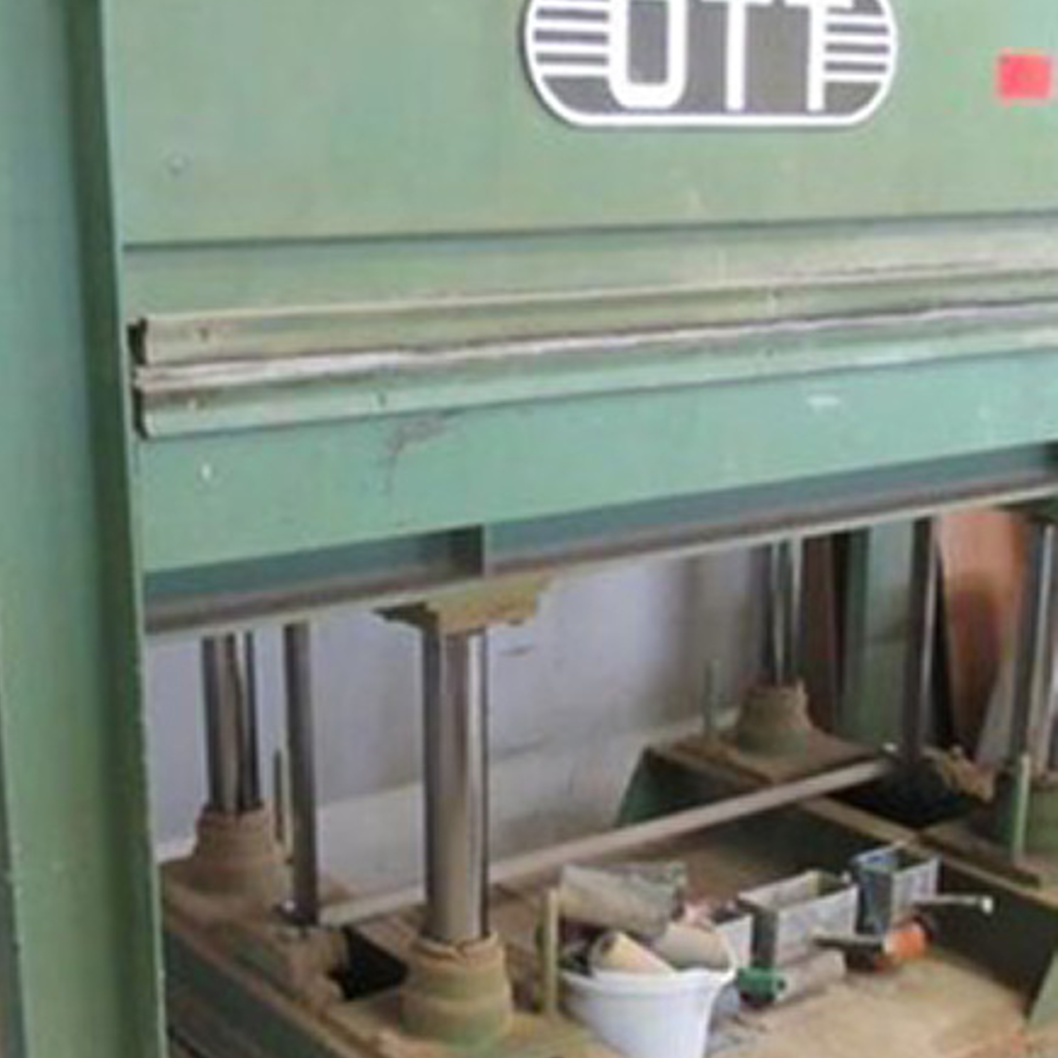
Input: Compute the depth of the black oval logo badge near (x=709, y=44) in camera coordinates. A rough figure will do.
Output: 339 centimeters
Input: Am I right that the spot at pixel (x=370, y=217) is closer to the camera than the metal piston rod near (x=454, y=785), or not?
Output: yes
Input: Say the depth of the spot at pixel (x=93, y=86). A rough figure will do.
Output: 303 centimeters
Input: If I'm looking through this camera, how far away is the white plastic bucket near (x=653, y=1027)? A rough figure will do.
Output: 405 centimeters
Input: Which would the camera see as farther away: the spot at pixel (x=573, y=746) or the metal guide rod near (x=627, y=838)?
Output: the spot at pixel (x=573, y=746)
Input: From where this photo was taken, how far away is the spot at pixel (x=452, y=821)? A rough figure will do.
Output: 393 centimeters
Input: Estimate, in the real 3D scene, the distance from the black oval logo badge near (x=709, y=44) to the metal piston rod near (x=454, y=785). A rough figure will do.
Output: 111 centimeters
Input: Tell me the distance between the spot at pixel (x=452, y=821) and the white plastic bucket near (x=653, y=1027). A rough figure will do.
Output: 44 centimeters
